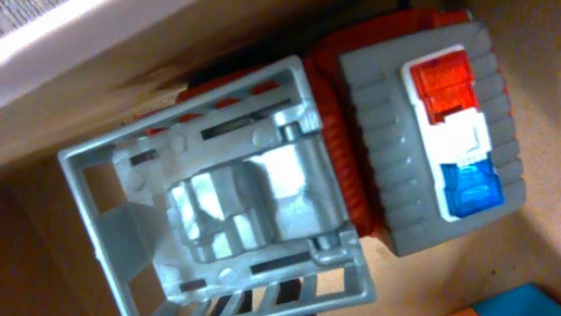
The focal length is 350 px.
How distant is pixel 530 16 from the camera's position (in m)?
0.13

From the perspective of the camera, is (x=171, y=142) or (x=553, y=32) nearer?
(x=171, y=142)

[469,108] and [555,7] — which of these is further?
[555,7]

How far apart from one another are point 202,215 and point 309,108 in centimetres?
3.1

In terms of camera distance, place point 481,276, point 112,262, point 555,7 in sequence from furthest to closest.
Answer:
point 481,276, point 555,7, point 112,262

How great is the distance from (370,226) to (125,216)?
5.5 cm

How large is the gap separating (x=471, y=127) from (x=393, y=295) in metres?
0.10

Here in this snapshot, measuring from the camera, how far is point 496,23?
0.13 meters

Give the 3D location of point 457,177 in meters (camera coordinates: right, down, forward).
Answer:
(0.036, 0.004, 0.076)

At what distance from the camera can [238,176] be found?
70 millimetres

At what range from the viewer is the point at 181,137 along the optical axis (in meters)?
0.07

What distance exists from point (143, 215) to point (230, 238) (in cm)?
2.2

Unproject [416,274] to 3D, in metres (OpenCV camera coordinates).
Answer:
(0.056, 0.048, 0.150)

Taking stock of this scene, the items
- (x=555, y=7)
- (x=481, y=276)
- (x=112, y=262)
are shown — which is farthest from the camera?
(x=481, y=276)

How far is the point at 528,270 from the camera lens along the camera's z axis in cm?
15.1

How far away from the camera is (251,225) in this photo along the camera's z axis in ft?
0.23

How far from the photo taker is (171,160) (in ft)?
0.25

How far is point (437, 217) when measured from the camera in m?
0.08

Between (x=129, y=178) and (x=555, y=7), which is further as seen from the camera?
(x=555, y=7)

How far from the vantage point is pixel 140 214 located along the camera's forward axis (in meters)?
0.08

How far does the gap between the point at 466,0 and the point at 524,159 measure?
64mm

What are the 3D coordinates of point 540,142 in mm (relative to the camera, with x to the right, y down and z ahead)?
(99, -6, 141)
